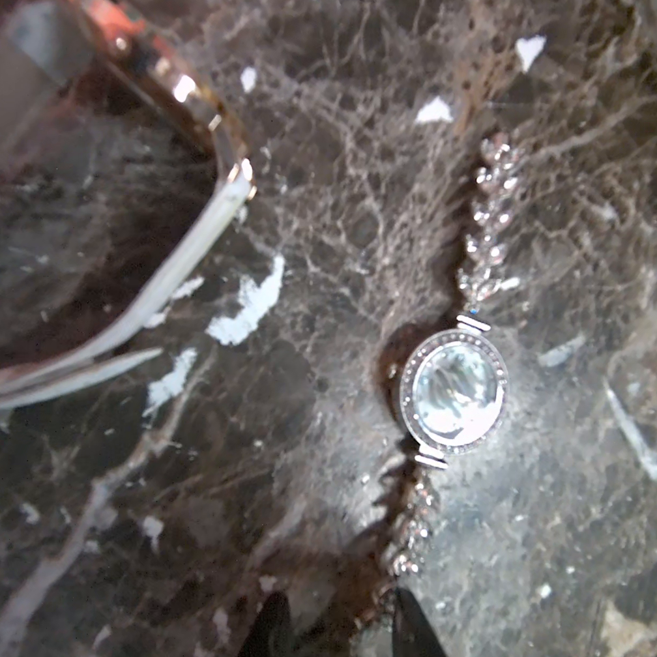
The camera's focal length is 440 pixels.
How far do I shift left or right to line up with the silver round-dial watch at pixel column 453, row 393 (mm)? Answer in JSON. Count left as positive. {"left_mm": -27}
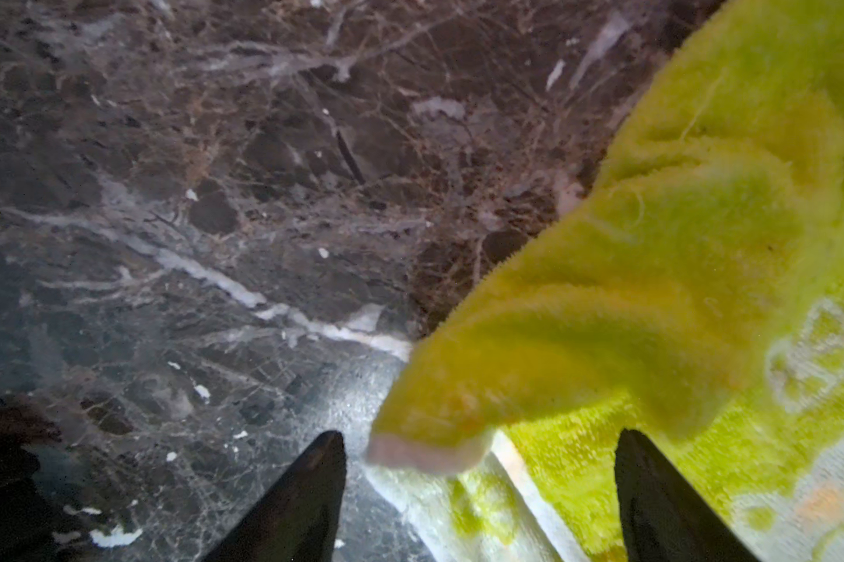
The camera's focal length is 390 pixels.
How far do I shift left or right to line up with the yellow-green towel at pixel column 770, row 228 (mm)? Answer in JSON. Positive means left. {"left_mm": -75}
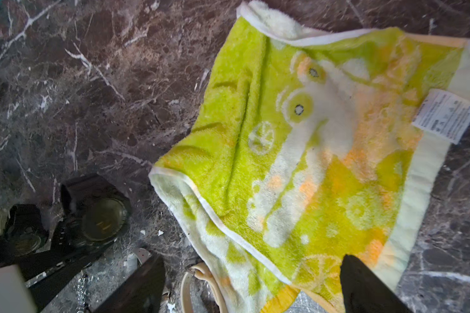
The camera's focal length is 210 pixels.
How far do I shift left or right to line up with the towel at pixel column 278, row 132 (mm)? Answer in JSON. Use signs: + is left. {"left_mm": -25}
